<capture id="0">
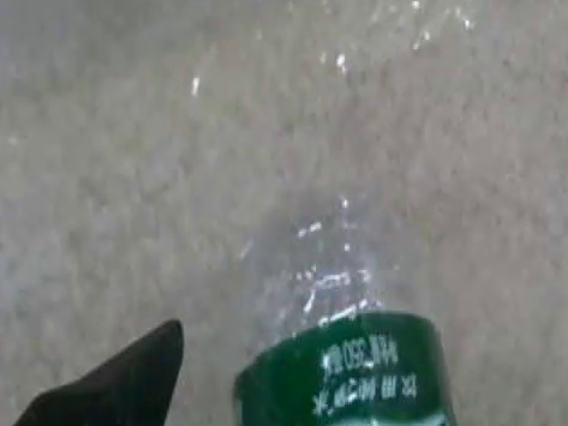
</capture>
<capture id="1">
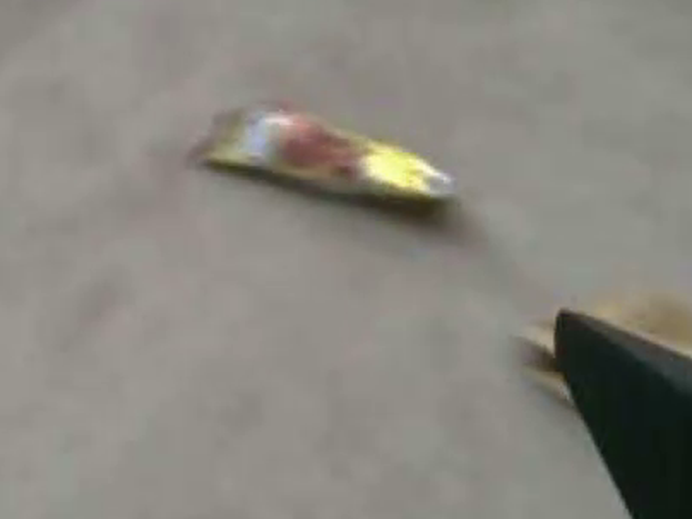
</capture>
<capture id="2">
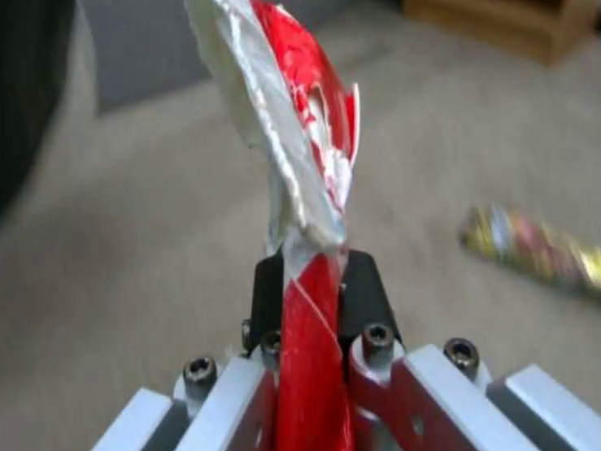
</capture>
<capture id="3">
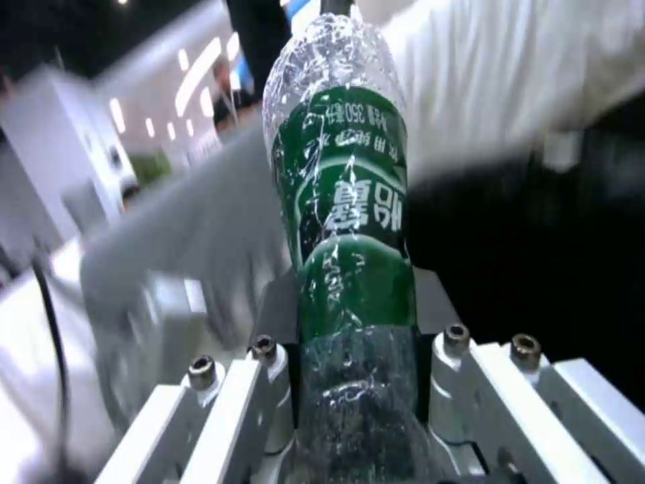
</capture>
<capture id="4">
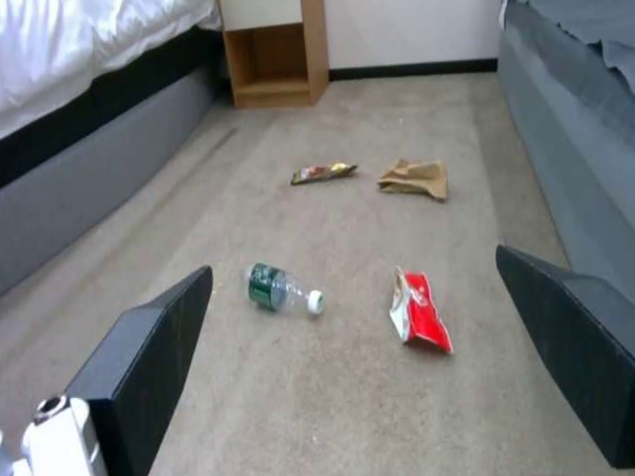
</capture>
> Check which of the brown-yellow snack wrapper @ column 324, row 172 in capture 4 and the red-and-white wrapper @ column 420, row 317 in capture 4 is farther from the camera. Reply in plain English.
The brown-yellow snack wrapper is further away.
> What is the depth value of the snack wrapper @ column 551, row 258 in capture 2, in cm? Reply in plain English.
Roughly 46.0 cm.
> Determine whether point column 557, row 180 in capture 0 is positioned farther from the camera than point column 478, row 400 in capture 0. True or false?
True.
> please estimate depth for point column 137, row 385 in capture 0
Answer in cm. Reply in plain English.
Roughly 10.4 cm from the viewpoint.
